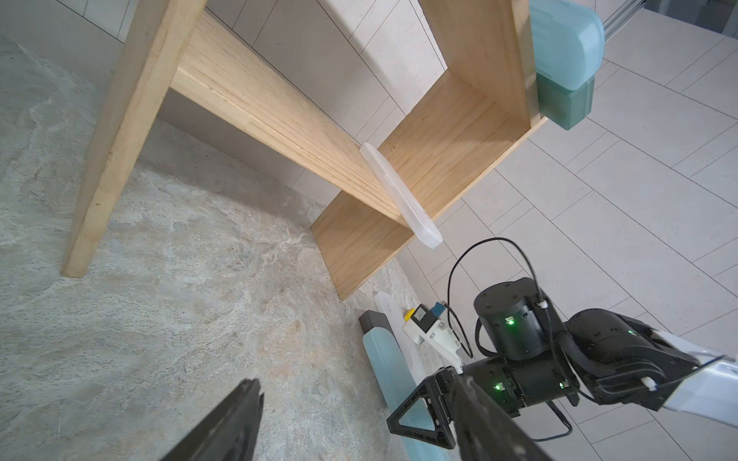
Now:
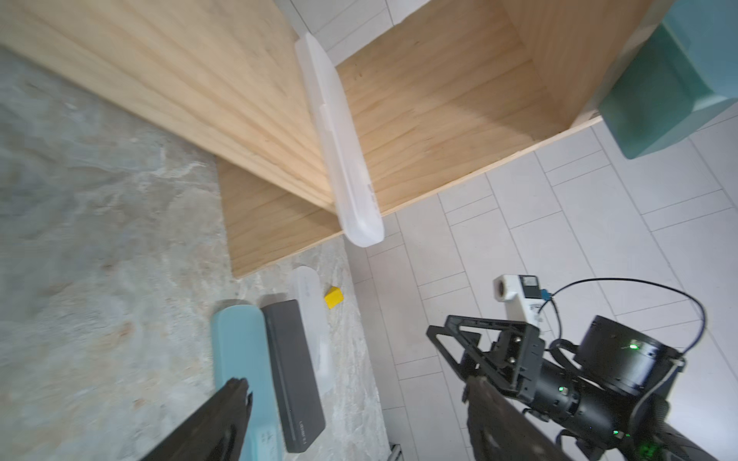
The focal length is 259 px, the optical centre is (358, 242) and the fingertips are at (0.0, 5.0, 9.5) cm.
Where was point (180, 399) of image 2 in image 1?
[332, 369]
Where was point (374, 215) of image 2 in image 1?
[430, 223]
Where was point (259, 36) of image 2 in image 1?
[345, 147]
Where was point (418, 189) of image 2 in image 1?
[450, 196]
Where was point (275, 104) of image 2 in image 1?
[360, 172]
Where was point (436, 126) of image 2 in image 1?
[449, 157]
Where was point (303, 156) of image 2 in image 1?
[379, 191]
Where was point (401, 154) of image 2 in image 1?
[432, 180]
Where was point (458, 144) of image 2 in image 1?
[467, 161]
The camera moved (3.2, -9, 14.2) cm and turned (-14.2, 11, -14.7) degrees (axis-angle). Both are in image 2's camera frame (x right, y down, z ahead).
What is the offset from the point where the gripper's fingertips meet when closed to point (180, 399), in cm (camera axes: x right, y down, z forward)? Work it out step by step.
In image 1: (332, 369)
Lens distortion: small
Corrected for the turn = (332, 369) rotated by (14.2, -11, 14.7) degrees = (262, 285)
Shift in y = 285 - 399 = -114 px
Pixels from centre = 285 - 242 = 43 px
Depth = (focal length × move down - pixels from centre × move ahead) / shift = (259 × (-9) - 43 × 14.2) / (-114) = (-2331 - 610.6) / (-114) = -2941.6 / (-114) = 25.8 cm
Right of the camera ≈ -17.8 cm
Down from the camera ≈ 14.6 cm
From the fingertips = (right, down, depth) - fingertips = (-17.8, 14.6, 25.8) - (0.0, 5.0, 9.5) = (-17.8, 9.6, 16.3) cm
Between the fingers? no
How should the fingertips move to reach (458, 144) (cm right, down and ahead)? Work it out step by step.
In image 1: (467, 161)
Lens distortion: small, but non-square pixels can throw off triangulation
Estimated depth ≈ 26.0 cm
Right of the camera ≈ 10.0 cm
Down from the camera ≈ -9.2 cm
From the fingertips = (right, down, depth) - fingertips = (10.0, -9.2, 26.0) - (0.0, 5.0, 9.5) = (10.0, -14.2, 16.5) cm
Between the fingers? no
